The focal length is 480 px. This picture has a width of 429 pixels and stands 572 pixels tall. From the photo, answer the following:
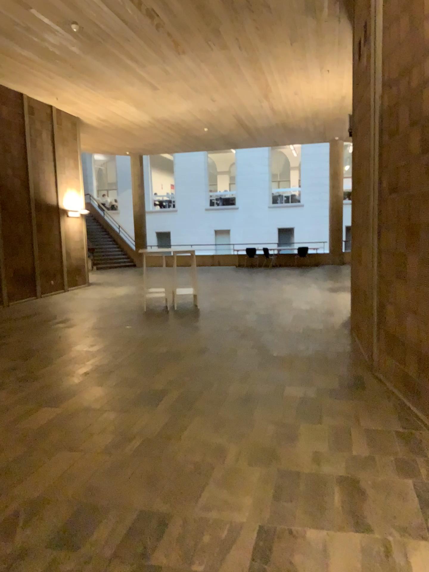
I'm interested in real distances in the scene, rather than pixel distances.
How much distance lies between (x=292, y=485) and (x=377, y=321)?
2362 mm

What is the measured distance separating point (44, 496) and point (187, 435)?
111 centimetres

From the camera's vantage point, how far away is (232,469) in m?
3.11

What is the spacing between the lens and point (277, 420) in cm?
389

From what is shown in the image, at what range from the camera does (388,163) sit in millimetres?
4242

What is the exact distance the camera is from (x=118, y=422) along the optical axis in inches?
154

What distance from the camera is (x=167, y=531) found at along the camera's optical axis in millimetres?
2494

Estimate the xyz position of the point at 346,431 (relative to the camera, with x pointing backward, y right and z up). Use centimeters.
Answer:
(-364, 100, -112)

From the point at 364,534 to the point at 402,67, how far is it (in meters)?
3.44

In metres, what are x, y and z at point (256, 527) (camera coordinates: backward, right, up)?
(-2.52, 0.22, -1.28)

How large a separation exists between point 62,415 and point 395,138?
12.2ft

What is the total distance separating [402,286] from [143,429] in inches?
97.8

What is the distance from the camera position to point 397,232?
4.22 meters

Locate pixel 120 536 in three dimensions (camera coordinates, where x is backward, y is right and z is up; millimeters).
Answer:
(-2465, -488, -1299)

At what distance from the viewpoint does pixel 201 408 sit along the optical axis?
4.15 meters

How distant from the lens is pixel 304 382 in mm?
4805

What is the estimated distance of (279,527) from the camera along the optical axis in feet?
8.23
